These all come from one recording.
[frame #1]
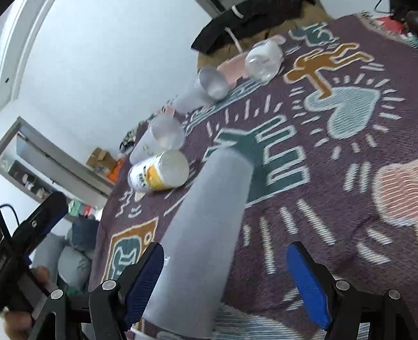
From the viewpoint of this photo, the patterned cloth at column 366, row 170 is six inches away.
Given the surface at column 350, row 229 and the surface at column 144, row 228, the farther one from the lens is the surface at column 144, row 228.
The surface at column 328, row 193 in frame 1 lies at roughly six inches from the camera.
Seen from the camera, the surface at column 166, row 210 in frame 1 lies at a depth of thirteen inches.
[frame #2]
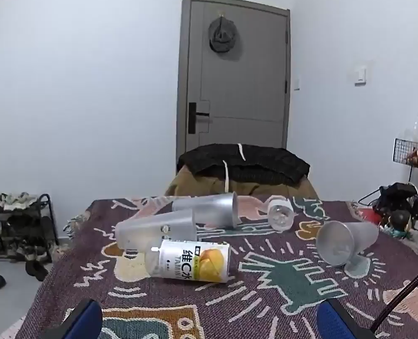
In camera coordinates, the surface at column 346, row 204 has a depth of thirty inches.
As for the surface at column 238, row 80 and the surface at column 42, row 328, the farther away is the surface at column 238, row 80.
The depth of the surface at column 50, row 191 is seventy inches.
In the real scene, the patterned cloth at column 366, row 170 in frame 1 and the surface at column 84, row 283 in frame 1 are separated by sixty-eight inches, point to point.
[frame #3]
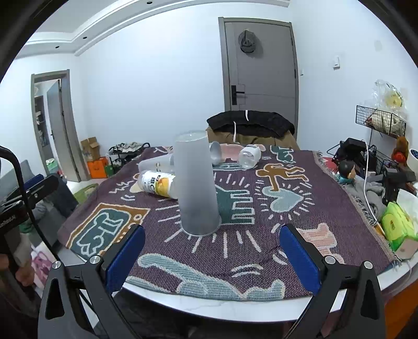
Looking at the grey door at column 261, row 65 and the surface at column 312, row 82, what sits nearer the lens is the surface at column 312, row 82.
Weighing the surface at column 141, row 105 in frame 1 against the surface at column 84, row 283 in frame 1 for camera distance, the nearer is the surface at column 84, row 283 in frame 1.
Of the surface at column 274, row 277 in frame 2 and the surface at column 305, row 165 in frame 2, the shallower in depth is the surface at column 274, row 277 in frame 2.
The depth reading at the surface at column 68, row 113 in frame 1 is seventy-nine inches.
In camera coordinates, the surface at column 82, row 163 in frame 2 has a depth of seventy-one inches.
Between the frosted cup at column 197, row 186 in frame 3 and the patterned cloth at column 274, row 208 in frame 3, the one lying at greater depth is the patterned cloth.
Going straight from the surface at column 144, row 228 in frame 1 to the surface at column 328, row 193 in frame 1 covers twelve inches.
